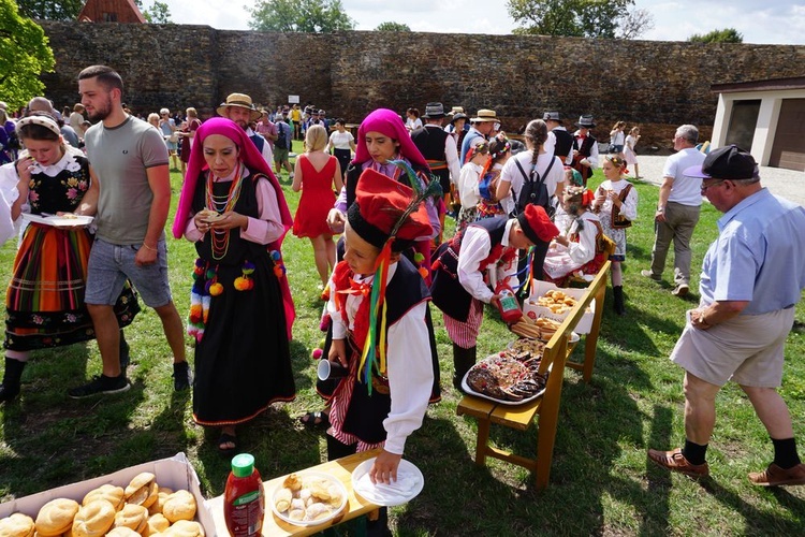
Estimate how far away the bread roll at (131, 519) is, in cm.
171.8
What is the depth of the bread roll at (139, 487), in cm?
184.5
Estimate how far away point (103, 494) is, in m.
1.791
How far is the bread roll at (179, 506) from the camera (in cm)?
179.7
